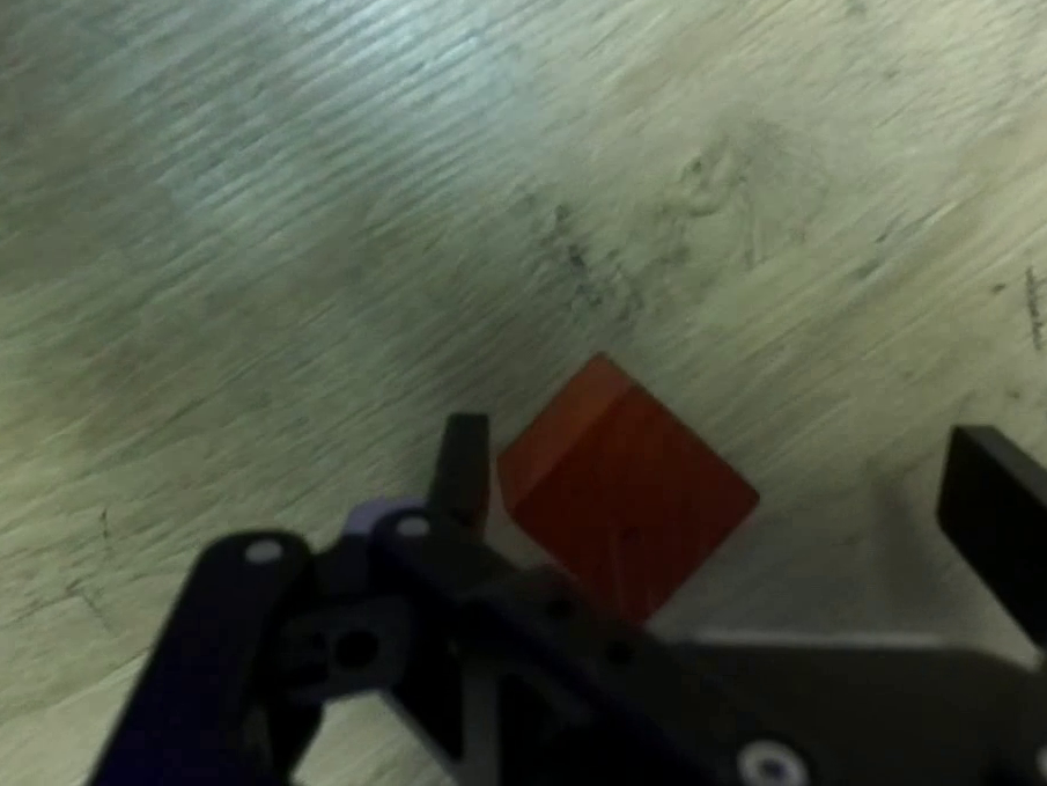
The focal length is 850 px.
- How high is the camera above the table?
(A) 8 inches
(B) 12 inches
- A
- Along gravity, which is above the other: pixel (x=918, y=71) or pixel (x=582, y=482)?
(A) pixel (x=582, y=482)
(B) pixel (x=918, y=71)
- A
